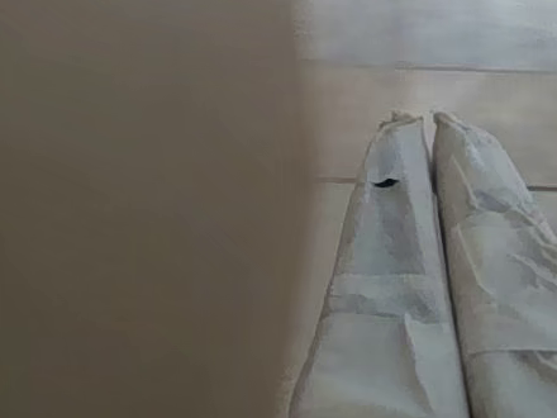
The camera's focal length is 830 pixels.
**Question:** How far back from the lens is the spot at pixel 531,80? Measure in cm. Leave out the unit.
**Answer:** 121.4

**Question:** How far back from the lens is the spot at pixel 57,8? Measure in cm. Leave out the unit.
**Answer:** 33.0

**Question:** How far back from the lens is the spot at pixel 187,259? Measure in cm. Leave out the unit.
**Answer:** 52.5

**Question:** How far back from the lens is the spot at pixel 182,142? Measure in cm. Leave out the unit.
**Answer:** 50.2

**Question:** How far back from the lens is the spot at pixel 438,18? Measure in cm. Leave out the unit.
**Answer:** 134.4

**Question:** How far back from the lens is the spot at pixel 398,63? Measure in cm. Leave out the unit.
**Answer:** 127.3

